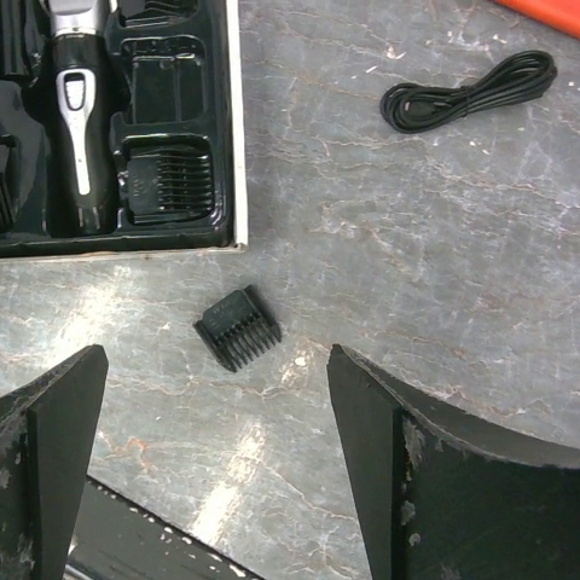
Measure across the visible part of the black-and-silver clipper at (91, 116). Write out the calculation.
True size ≈ 2.9 cm
Opposite edges: (62, 118), (109, 116)
Size in the image = √((109 - 62)² + (118 - 116)²) = 47 px
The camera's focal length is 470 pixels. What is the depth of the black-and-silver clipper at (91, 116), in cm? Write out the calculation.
Distance from the camera = focal length · true size / size in the image = 470 · 2.9 / 47 = 29.0 cm
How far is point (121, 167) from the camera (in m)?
0.30
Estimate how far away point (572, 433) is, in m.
0.33
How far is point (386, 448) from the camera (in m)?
0.10
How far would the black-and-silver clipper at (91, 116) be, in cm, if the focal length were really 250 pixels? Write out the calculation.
Distance from the camera = focal length · true size / size in the image = 250 · 2.9 / 47 = 15.4 cm
